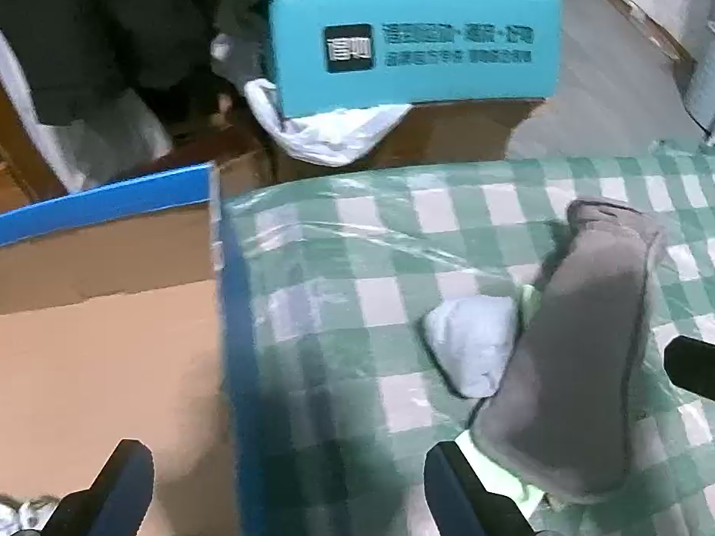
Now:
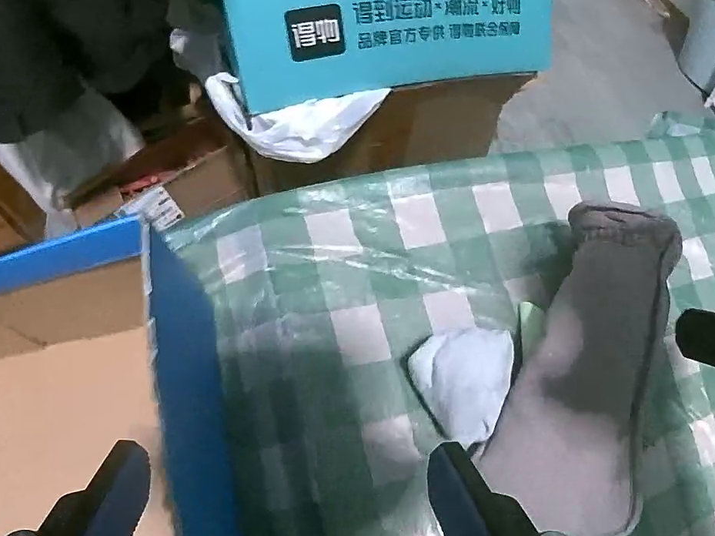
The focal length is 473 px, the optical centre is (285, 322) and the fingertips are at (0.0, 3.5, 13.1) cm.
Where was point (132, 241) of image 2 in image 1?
[201, 188]
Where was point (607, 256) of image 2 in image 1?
[599, 245]
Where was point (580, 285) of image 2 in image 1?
[575, 269]
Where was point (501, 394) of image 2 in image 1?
[505, 353]
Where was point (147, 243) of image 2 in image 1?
[216, 190]
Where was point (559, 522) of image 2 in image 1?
[558, 483]
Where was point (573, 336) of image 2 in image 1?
[568, 312]
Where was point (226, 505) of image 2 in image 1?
[253, 444]
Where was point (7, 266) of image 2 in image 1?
[72, 204]
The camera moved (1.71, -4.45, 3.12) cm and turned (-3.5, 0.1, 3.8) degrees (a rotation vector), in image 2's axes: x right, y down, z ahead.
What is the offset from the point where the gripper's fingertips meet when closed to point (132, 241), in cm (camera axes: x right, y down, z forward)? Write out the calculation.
In image 1: (201, 188)
Lens distortion: small
With the camera's turn undone = (201, 188) rotated by (3.5, -0.1, -3.8) degrees = (189, 162)
Parallax in y = 162 - 241 = -79 px
Pixels from centre = 162 - 322 = -160 px
Depth = (focal length * move down - pixels from centre * move ahead) / parallax = (473 * (-4.45) - (-160) * 3.12) / (-79) = (-2104.85 - (-499.2)) / (-79) = -1605.65 / (-79) = 20.3 cm
Right of the camera ≈ -6.9 cm
Down from the camera ≈ -3.7 cm
Offset = (right, down, depth) - fingertips = (-6.9, -3.7, 20.3) - (0.0, 3.5, 13.1) = (-6.9, -7.2, 7.2) cm
Would closing now pinch that exact spot? no
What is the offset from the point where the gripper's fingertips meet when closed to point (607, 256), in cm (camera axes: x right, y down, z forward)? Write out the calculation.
In image 1: (599, 245)
Lens distortion: too large to triangulate
Depth by eye ≈ 22.7 cm
Right of the camera ≈ 18.8 cm
Down from the camera ≈ -3.9 cm
Offset = (right, down, depth) - fingertips = (18.8, -3.9, 22.7) - (0.0, 3.5, 13.1) = (18.8, -7.4, 9.6) cm
Would closing now pinch that exact spot? no
